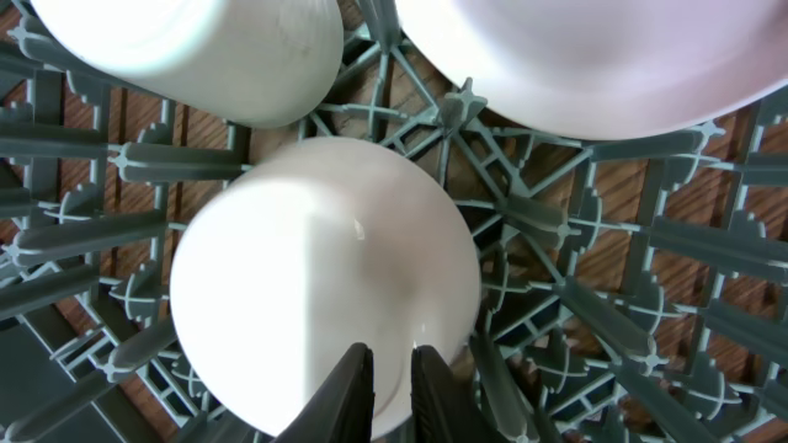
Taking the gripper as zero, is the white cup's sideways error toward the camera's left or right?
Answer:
left
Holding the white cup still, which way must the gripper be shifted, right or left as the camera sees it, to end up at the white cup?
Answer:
left
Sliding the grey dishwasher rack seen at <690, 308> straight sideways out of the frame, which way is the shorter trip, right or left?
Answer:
right
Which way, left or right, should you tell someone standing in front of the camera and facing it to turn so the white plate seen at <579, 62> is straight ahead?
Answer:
left
